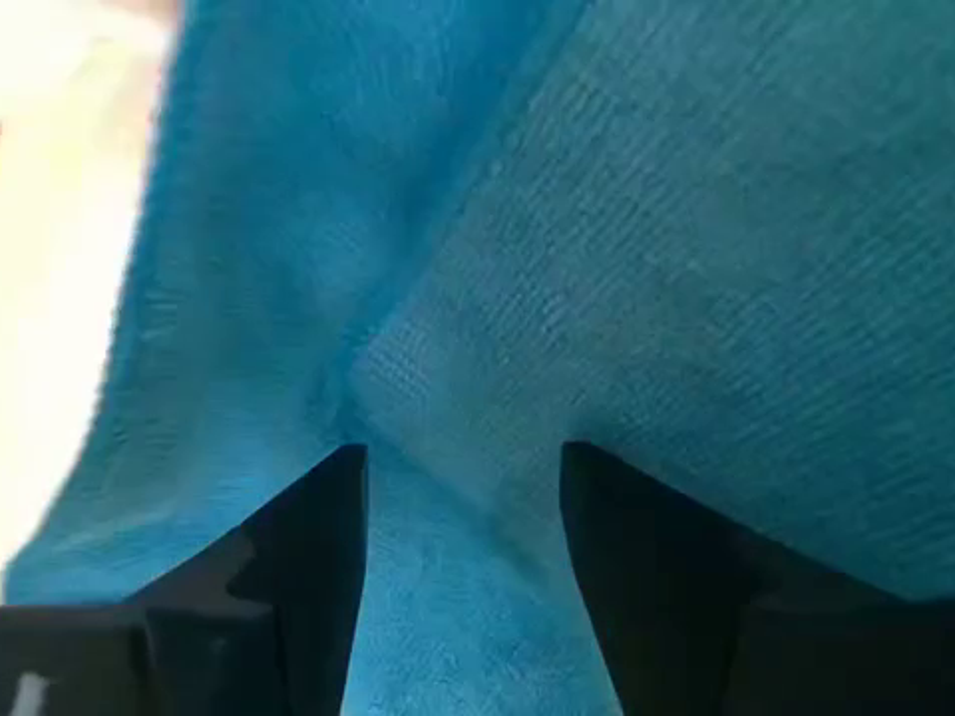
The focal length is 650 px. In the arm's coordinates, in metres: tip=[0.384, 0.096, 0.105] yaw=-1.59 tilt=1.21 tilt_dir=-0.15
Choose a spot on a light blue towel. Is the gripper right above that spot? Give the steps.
Light blue towel: pixel (562, 185)
Spot straight below the gripper: (313, 706)
Offset right in the picture ≈ -0.001 m
Offset up in the picture ≈ 0.022 m
Picture right, in the arm's axes = (cos(yaw), sin(yaw)) = (cos(-1.59), sin(-1.59)) = (-0.019, -1.000)
Picture up, in the arm's axes = (-sin(yaw), cos(yaw)) = (1.000, -0.019)
Move = offset right * picture right + offset up * picture up = -0.001 * (-0.019, -1.000) + 0.022 * (1.000, -0.019) = (0.022, 0.001) m
Goal = tip + move = (0.384, 0.096) + (0.022, 0.001) = (0.406, 0.097) m
Distance to move = sqrt(0.022^2 + 0.001^2) = 0.022 m
Lined up (within 0.02 m)? 0.022 >= 0.02, so no
